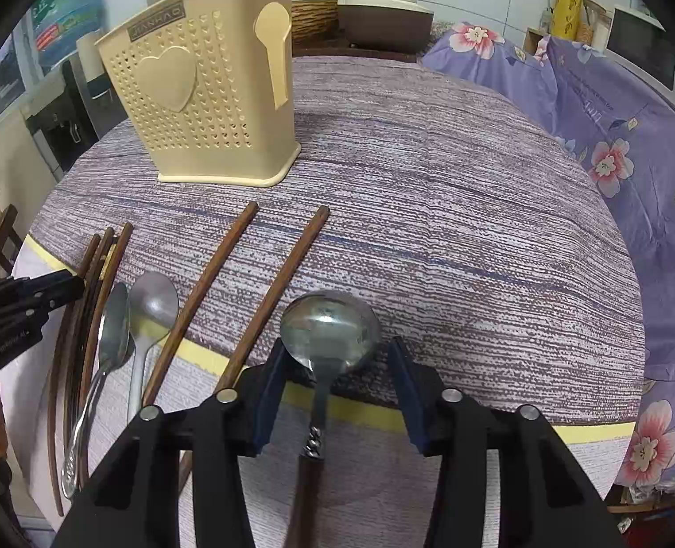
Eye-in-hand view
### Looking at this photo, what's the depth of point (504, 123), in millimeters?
The depth is 256 millimeters.

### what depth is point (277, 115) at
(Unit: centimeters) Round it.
I'd say 16 centimeters.

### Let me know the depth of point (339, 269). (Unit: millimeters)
It's 151 millimeters away.

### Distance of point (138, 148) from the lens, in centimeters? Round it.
About 25 centimeters from the camera.

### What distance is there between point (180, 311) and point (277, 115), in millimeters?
139 millimeters

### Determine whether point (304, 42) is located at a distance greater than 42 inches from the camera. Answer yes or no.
No

